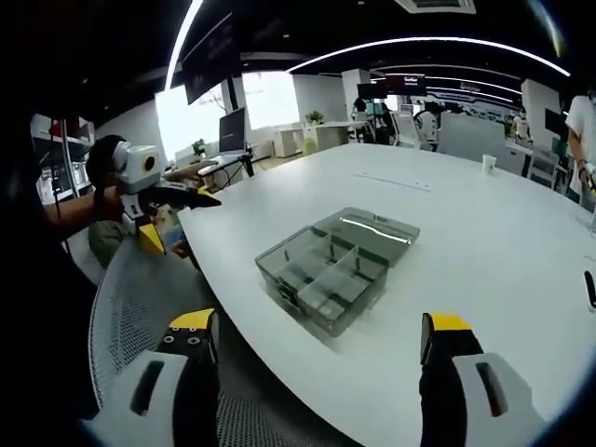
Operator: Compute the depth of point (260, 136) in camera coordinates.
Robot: I'd say 4.658 meters.
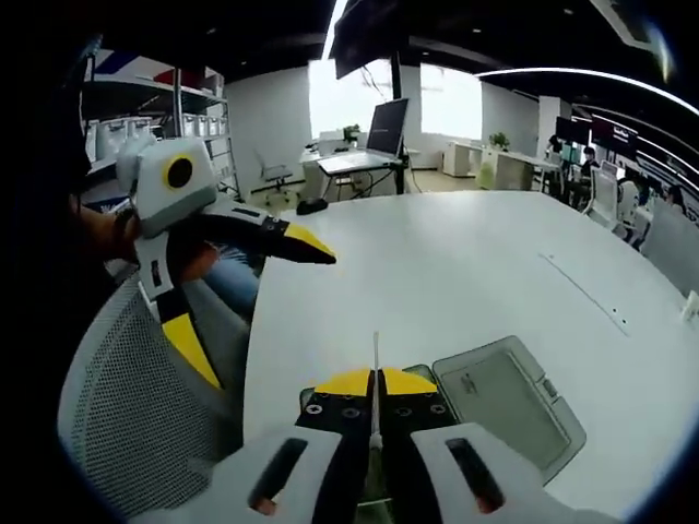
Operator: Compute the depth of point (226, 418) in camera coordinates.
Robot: I'd say 0.180 meters.
